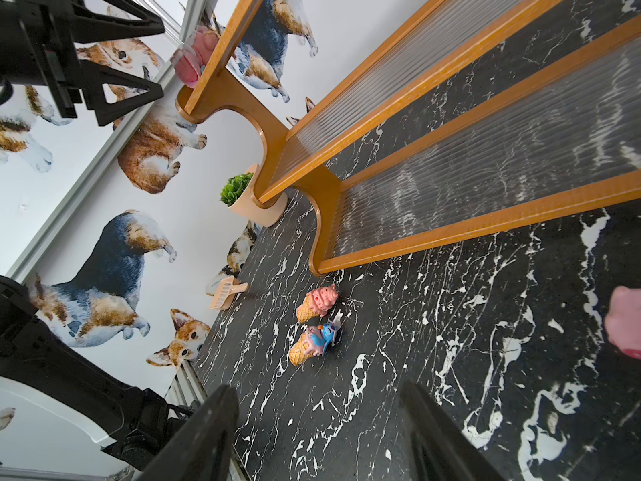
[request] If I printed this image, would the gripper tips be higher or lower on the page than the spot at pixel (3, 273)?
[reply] In the image, the gripper tips appear lower than the spot at pixel (3, 273).
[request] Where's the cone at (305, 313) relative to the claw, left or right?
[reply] I'd say left.
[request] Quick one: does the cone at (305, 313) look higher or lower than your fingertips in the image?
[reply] In the image, the cone at (305, 313) appears higher than the fingertips.
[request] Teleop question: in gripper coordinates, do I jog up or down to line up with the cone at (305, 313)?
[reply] The gripper should go down.
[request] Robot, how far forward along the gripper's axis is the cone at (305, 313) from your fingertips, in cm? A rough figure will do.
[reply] Approximately 26 centimeters.
